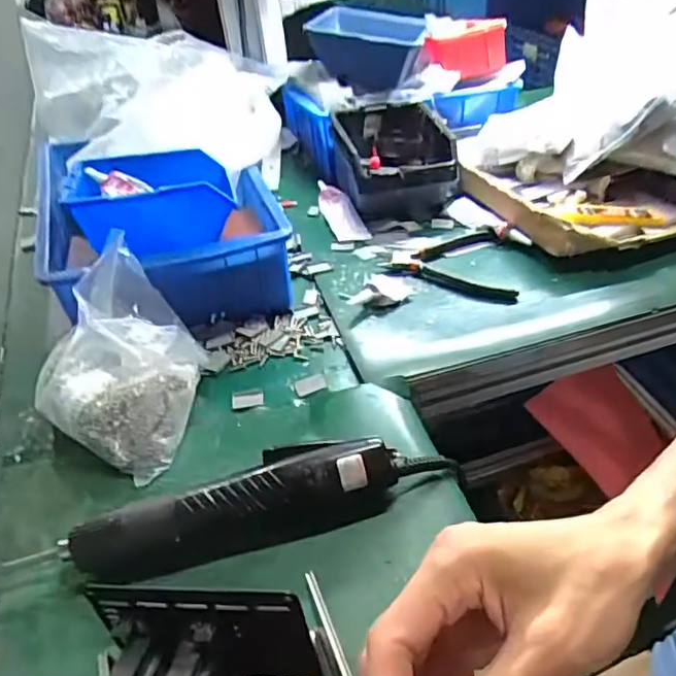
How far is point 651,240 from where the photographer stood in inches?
22.49

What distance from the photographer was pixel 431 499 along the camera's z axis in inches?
15.36

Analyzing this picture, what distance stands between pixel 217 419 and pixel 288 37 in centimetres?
50.3

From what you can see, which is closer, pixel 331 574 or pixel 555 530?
pixel 555 530

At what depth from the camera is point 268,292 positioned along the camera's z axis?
54.7cm

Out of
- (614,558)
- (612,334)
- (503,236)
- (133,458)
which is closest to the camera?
(614,558)

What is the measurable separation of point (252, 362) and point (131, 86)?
1.252 feet

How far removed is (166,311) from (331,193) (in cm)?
28.7

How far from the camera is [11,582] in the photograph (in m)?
0.360

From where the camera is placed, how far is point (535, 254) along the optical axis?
0.596m

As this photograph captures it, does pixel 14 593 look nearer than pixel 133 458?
Yes

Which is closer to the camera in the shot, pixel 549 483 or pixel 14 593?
pixel 14 593

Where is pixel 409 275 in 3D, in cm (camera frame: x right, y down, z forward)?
(7.3, -6.1, 58.7)

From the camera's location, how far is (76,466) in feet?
1.419

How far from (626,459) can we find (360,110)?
2.679 ft

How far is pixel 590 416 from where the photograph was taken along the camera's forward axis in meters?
1.057

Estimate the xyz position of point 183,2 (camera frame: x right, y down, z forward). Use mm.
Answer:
(-440, -975, 1881)

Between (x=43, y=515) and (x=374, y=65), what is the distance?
2.053ft

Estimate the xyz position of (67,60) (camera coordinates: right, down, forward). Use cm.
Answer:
(-27.3, -28.1, 66.7)

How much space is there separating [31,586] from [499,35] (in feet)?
2.504

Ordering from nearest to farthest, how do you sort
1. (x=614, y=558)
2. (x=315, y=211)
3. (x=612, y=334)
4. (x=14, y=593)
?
(x=614, y=558)
(x=14, y=593)
(x=612, y=334)
(x=315, y=211)

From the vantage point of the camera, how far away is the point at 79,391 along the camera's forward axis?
1.400ft

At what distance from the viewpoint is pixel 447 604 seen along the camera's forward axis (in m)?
0.202
